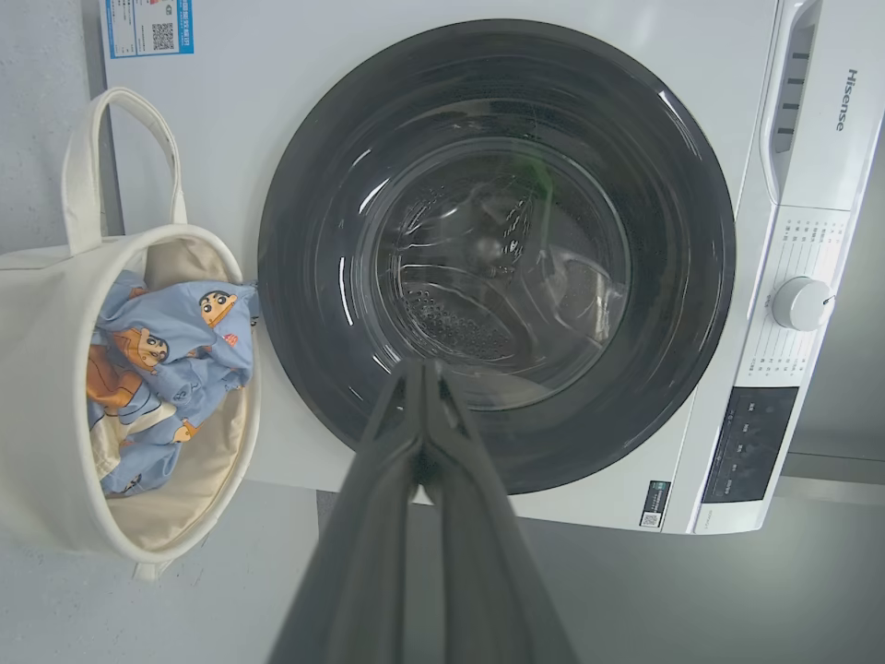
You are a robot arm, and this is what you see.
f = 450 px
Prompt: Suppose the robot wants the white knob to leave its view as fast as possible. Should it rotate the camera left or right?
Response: left

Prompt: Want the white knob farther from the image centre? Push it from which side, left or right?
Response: left

